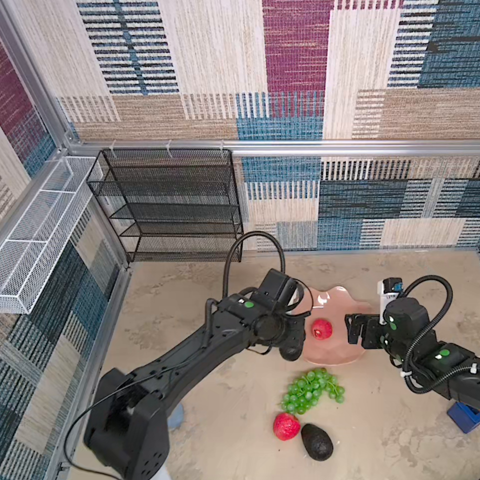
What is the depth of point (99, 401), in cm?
46.3
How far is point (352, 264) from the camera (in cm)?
120.4
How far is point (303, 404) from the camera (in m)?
0.885
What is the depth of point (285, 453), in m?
0.834
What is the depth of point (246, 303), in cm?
62.3
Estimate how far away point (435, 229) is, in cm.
121.9
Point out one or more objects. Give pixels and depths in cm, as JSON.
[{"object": "green fake grape bunch", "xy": [305, 390], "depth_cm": 89.0}, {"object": "black wire shelf rack", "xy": [161, 209], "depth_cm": 114.1}]
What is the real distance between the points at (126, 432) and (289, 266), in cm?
81.5
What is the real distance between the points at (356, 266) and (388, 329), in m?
0.486
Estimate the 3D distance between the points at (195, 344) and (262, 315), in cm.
12.4
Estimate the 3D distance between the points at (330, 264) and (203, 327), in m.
0.704
